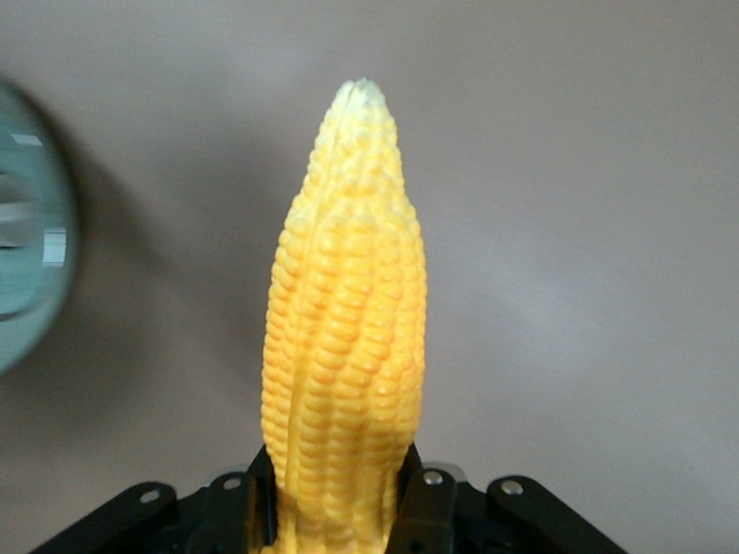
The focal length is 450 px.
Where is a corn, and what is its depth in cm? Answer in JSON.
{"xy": [342, 375], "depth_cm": 11.2}
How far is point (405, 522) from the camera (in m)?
0.092
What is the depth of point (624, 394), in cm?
32.4
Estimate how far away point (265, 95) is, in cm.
30.2
